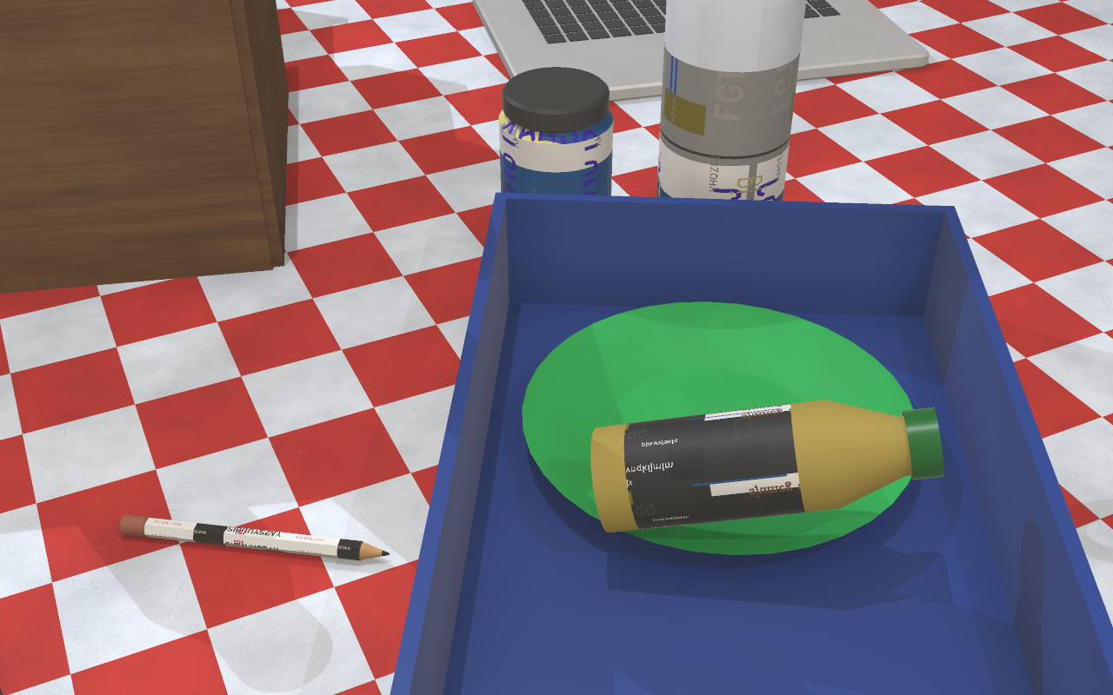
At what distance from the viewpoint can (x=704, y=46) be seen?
0.674m

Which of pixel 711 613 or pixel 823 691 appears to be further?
pixel 711 613

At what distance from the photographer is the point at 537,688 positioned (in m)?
0.530

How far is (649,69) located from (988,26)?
12.89 inches

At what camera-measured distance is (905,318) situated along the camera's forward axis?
2.452 ft

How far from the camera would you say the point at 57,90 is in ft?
2.319

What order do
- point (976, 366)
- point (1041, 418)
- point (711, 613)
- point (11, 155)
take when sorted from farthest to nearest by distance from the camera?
point (11, 155)
point (1041, 418)
point (976, 366)
point (711, 613)

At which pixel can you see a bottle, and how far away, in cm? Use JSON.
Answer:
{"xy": [756, 462], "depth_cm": 53.4}

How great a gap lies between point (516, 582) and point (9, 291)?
0.401 meters

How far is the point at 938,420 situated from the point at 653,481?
8.15 inches

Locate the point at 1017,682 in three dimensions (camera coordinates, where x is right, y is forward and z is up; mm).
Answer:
(195, 532, -141)

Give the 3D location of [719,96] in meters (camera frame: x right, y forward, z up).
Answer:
(0.089, 0.687, 0.137)

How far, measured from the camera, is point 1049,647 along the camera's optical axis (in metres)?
0.511

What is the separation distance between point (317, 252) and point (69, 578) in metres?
0.293

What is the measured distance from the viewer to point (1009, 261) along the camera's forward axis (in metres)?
0.803

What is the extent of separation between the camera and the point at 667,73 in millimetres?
707

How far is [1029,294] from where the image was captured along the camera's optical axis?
0.773 metres

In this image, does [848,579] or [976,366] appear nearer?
[848,579]
